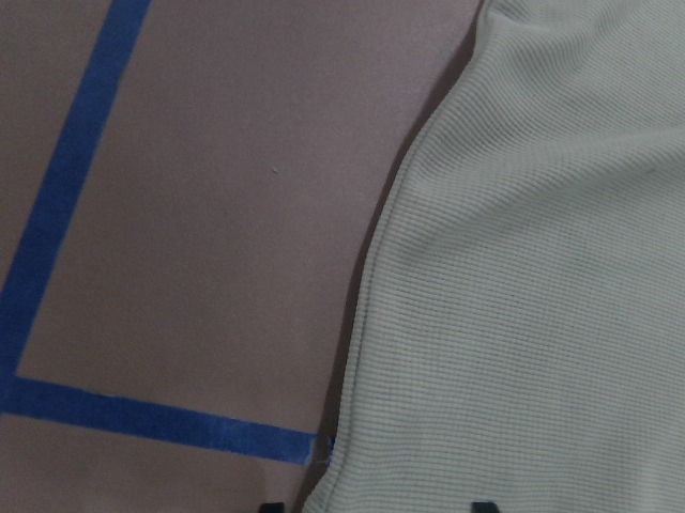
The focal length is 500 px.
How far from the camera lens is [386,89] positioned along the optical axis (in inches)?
7.00

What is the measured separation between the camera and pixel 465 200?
17.9 cm

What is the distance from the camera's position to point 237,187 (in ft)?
0.518

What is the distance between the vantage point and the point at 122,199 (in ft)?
0.481

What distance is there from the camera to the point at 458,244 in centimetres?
18.1

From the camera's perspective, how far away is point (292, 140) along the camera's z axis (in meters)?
0.165

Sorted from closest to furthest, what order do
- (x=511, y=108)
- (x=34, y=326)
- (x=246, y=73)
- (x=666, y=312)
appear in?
(x=34, y=326) → (x=246, y=73) → (x=511, y=108) → (x=666, y=312)

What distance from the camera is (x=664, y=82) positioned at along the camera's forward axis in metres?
0.223

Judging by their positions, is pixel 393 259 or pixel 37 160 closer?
pixel 37 160

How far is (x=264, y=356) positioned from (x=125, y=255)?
51 mm

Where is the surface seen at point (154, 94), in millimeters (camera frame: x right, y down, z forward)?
(-57, -50, 151)

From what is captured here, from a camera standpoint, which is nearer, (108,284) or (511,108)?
(108,284)

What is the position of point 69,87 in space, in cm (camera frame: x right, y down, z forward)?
(-7.9, -5.0, 14.4)

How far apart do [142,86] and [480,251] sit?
0.413 ft

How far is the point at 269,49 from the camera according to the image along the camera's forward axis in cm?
16.4

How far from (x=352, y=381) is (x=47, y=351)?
0.292ft

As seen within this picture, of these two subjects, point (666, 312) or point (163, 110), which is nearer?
point (163, 110)

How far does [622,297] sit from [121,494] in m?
0.196

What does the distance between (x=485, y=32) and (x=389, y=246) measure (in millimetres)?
92

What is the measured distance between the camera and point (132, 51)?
0.492ft

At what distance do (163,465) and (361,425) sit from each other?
0.060 m

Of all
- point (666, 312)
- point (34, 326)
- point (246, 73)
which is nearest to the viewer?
point (34, 326)

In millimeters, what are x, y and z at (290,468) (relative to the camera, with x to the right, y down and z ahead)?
(-17, 66, 157)
